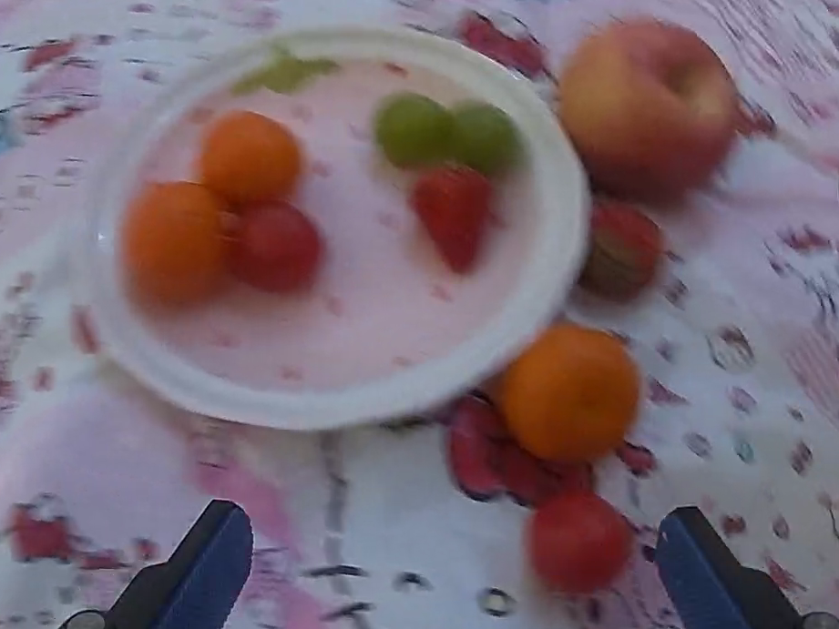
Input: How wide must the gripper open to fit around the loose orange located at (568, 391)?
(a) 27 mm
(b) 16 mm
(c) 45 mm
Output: (c) 45 mm
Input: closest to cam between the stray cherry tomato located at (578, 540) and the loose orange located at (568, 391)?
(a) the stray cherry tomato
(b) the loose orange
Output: (a) the stray cherry tomato
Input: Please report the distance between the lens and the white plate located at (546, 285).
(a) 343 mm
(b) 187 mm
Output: (b) 187 mm
